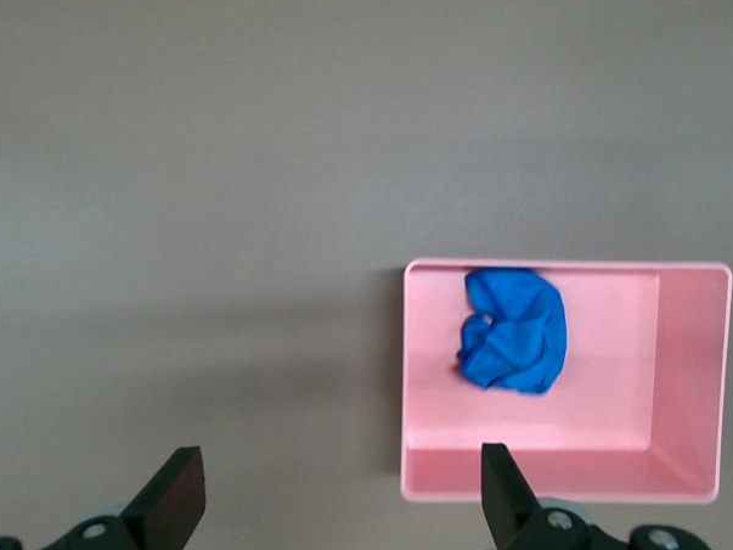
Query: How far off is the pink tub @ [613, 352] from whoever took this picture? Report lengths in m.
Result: roughly 0.56 m
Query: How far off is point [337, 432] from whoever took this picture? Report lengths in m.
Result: roughly 0.57 m
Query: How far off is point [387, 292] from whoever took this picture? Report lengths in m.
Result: roughly 0.56 m
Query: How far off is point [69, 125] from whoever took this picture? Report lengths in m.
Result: roughly 0.55 m
